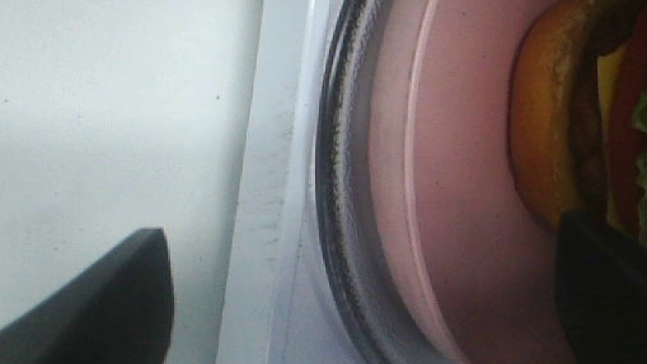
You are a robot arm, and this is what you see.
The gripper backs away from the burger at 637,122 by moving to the left.
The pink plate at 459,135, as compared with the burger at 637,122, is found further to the left in the image.
